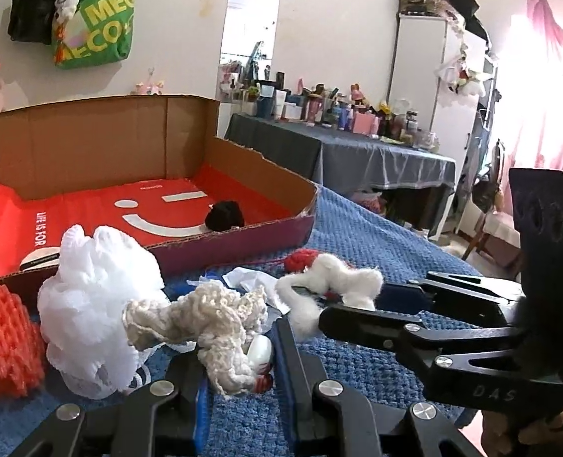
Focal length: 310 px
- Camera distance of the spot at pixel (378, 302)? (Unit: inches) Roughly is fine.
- 7 inches.
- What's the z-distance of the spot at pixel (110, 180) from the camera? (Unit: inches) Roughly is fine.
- 16 inches.
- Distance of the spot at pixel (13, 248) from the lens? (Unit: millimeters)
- 227 millimeters.
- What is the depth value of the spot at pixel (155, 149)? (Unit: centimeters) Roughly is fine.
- 43 centimeters.
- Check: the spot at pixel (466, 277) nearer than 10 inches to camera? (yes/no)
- Yes.
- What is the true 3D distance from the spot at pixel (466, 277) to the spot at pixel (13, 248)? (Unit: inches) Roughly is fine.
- 16 inches.
